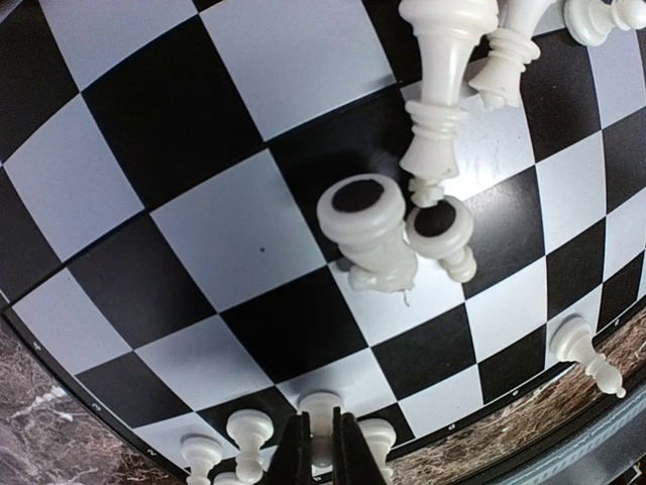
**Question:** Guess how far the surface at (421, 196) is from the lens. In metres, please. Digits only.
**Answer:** 0.071

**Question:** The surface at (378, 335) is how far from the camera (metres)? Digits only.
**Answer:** 0.097

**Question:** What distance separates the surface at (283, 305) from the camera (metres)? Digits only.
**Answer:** 0.089

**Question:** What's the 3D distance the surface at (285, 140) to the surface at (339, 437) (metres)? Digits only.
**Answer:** 0.072

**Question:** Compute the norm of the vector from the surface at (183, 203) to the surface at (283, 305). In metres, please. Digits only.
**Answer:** 0.036

